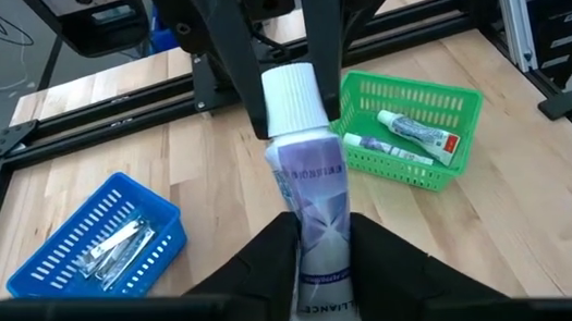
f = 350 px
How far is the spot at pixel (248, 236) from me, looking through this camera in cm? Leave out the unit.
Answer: 38.6
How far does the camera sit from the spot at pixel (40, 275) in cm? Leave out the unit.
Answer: 36.6
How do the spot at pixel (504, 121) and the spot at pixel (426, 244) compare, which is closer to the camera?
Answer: spot at pixel (426, 244)
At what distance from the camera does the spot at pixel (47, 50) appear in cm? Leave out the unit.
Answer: 253.2
